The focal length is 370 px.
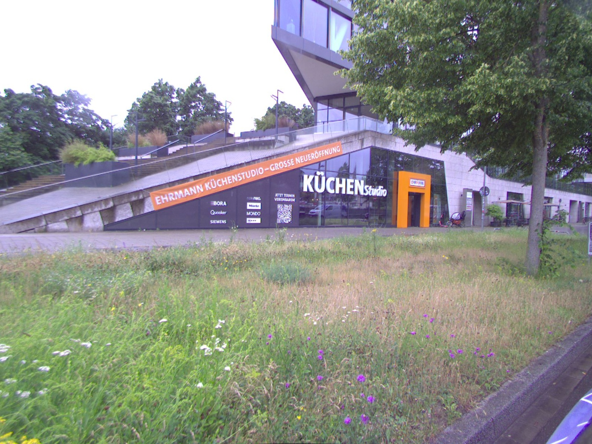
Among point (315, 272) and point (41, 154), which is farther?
point (41, 154)

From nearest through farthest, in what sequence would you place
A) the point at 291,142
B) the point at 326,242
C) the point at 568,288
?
the point at 568,288 → the point at 326,242 → the point at 291,142

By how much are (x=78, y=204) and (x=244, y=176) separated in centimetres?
750

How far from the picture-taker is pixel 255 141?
23.2m

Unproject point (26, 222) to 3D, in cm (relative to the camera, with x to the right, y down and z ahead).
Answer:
(-990, 1, 1355)

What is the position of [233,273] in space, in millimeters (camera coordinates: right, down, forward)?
(-1059, 849, 6258)

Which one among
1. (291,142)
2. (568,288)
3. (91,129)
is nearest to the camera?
(568,288)

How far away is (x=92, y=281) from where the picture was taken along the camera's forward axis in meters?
5.10

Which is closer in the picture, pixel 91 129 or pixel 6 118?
pixel 6 118

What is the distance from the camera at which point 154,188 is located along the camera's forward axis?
16.2 metres

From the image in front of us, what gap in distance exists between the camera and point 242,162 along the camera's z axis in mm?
18784

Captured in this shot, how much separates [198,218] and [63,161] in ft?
26.6

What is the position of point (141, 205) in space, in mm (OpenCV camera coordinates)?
(-6678, -700, 15889)

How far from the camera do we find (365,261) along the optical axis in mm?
8337

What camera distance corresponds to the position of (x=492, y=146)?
372 inches

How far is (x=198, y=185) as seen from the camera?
17.4 metres

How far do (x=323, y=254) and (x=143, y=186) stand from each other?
35.2 feet

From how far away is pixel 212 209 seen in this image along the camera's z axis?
1793 centimetres

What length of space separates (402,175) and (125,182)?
1827cm

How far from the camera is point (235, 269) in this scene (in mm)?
6535

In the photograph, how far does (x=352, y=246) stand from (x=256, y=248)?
3332mm

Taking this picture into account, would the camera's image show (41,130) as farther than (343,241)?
Yes

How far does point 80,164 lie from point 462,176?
30.0 metres
